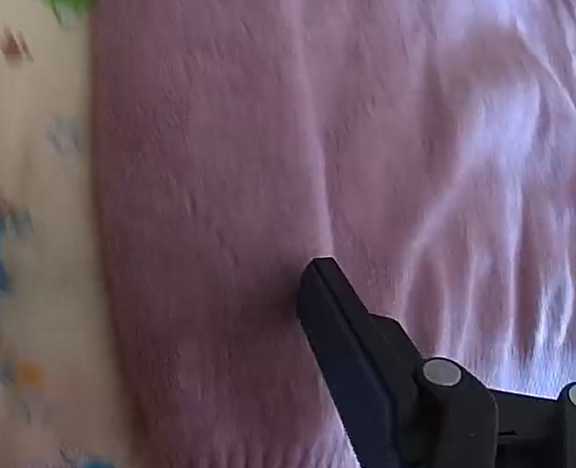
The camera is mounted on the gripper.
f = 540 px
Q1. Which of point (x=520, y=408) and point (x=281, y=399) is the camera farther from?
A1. Point (x=281, y=399).

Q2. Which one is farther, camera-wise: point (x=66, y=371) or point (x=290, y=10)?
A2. Point (x=290, y=10).

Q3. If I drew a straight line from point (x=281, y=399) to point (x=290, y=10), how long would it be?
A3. 10.4 centimetres.

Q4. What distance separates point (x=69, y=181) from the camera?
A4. 12.1 centimetres.

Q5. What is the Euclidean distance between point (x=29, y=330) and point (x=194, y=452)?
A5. 4.9 centimetres.

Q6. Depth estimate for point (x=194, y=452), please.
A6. 12.3 centimetres.

